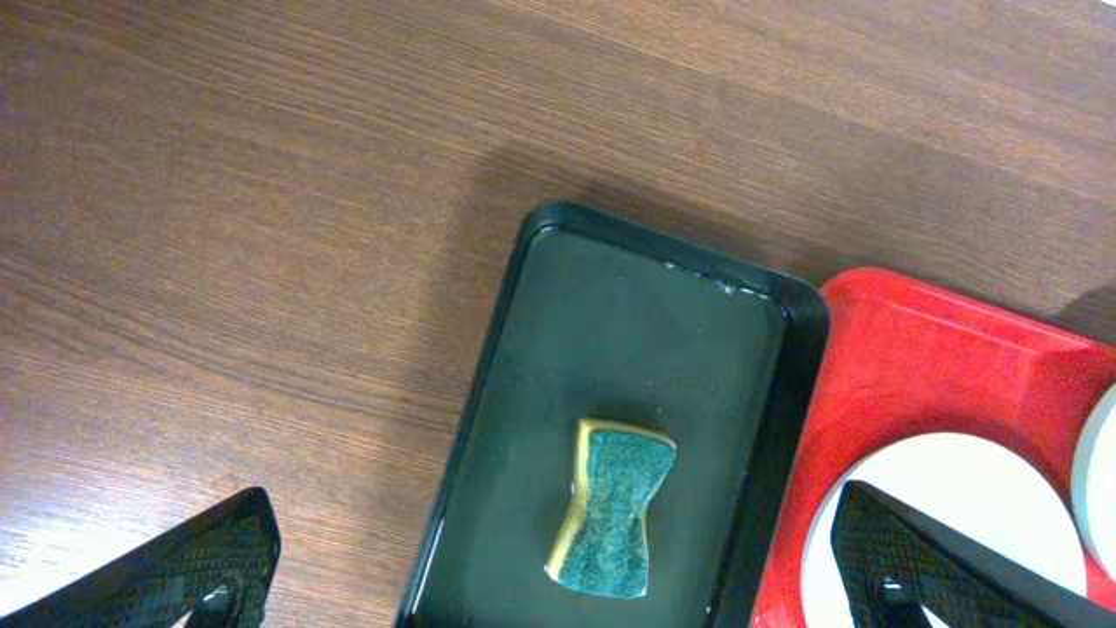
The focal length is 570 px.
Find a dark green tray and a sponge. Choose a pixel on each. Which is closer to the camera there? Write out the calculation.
Dark green tray: pixel (653, 334), depth ≈ 35.1 cm
Sponge: pixel (598, 566), depth ≈ 31.1 cm
Comparison: 31.1 < 35.1
Closer: sponge
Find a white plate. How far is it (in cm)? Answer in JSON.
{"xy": [951, 473], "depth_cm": 36.9}
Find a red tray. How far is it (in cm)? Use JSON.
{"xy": [944, 365], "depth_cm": 37.5}
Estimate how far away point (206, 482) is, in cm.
31.9
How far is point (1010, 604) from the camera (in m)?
0.060
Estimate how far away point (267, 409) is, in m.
0.325
